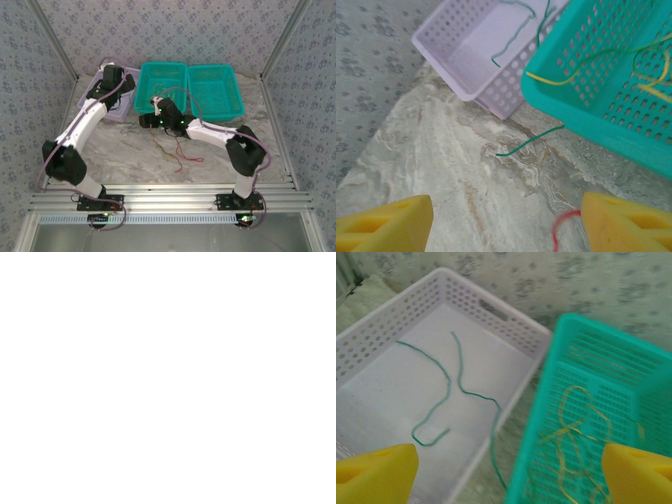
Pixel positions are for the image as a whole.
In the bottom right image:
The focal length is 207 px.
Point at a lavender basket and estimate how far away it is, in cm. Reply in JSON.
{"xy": [383, 341], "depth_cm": 35.4}
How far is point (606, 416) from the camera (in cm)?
40.9
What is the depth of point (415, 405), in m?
0.339
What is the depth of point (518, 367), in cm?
41.6
